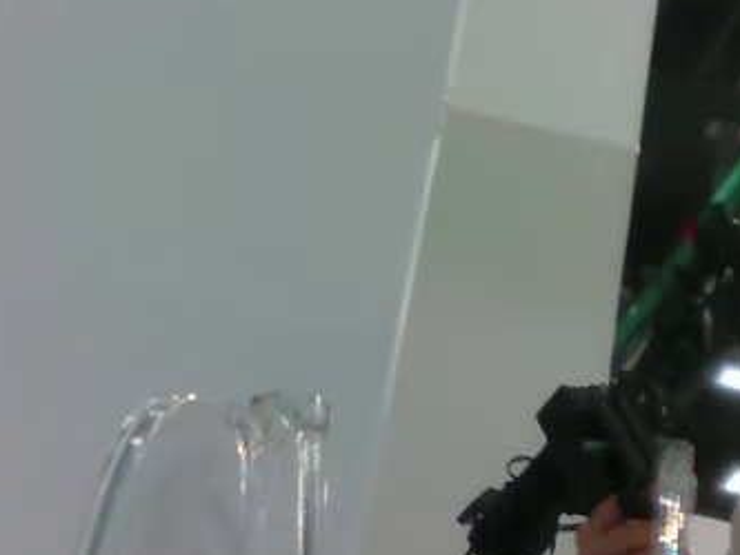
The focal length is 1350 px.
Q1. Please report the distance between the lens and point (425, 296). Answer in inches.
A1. 83 in

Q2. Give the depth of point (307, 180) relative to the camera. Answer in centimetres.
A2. 88 cm

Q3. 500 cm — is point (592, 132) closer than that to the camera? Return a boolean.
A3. true

